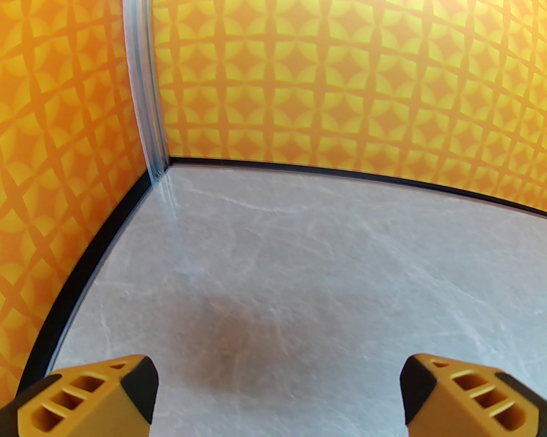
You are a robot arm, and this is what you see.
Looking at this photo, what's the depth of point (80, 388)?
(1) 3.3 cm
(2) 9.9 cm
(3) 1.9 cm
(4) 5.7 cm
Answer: (4)
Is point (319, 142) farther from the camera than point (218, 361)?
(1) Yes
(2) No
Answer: (1)
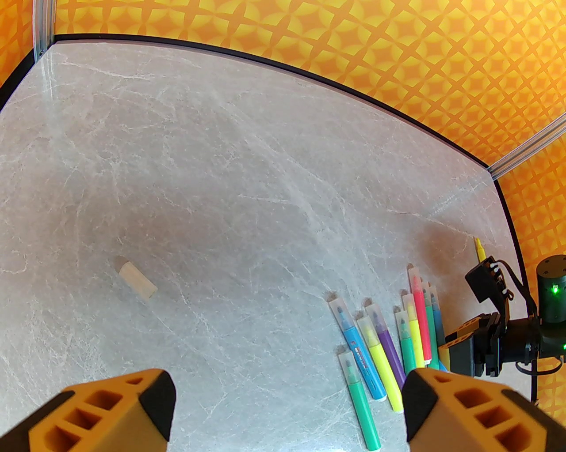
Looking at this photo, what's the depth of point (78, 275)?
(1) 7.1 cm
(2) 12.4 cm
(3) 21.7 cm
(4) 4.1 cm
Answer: (3)
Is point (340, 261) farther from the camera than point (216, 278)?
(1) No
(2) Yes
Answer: (2)
